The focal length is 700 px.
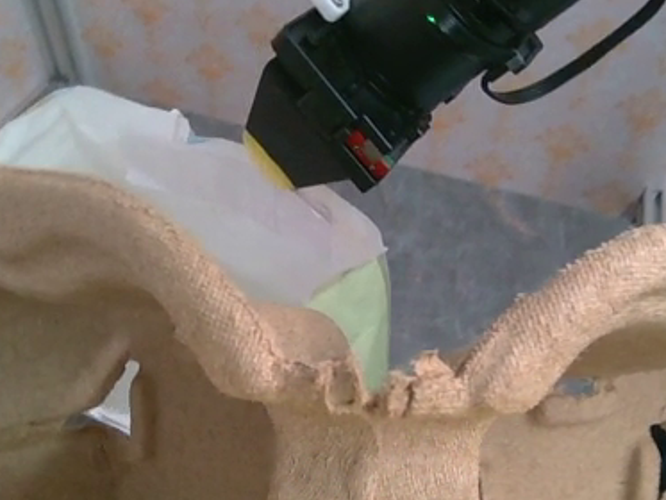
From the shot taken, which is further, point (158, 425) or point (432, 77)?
point (432, 77)

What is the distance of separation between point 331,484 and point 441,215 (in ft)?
2.232

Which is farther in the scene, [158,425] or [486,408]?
[158,425]

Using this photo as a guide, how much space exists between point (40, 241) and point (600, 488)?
0.343 ft

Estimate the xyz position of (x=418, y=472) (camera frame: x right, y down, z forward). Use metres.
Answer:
(0.009, 0.024, 0.075)

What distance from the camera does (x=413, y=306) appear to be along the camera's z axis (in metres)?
0.658

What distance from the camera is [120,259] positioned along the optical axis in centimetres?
8.5

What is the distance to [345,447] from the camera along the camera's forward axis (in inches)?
3.00

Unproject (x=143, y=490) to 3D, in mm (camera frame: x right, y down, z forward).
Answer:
(-35, 45, 130)

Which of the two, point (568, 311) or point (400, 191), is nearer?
point (568, 311)

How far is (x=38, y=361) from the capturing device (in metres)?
0.122

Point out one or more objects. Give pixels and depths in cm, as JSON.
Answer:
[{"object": "brown pulp cup carrier", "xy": [40, 334], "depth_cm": 12.0}]

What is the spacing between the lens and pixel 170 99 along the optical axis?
922 mm

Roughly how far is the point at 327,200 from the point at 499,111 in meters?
0.491

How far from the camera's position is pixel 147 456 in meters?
0.128

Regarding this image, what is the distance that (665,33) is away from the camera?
0.649 metres

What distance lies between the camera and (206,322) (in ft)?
0.251
